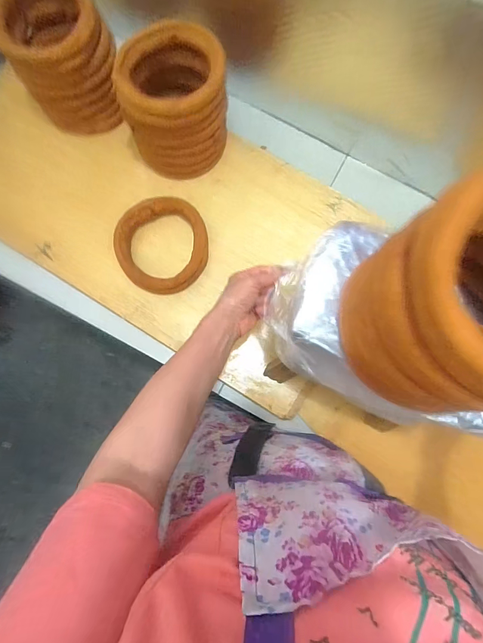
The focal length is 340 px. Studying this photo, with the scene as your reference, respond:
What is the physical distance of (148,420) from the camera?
338mm

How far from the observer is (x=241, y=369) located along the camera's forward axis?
0.584m

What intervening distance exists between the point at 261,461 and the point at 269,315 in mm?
183

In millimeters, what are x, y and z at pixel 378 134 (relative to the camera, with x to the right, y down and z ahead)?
(259, -353, 646)

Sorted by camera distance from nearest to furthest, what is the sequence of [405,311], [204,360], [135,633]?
[135,633], [405,311], [204,360]

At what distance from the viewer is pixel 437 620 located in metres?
0.189

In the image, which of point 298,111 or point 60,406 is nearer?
point 298,111

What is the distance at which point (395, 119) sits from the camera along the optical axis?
24.60 inches

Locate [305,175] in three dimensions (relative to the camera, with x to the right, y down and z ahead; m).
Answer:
(0.121, -0.277, 0.649)

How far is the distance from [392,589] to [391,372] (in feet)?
0.485

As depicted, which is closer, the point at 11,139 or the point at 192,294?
the point at 192,294

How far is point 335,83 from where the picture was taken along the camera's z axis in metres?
0.643

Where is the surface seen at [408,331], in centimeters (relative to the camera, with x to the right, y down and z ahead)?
(11.6, 0.7, 23.7)

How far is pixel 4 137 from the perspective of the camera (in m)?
0.661

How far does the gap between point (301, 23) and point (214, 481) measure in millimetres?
753

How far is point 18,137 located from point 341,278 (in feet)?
2.272

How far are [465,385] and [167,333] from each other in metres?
0.461

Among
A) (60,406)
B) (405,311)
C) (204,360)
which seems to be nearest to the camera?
(405,311)

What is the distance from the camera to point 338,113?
66.3cm

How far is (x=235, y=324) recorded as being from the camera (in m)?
0.445

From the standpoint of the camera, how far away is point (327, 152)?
658 mm

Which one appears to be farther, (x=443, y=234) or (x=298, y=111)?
(x=298, y=111)

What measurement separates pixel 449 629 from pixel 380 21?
30.46 inches
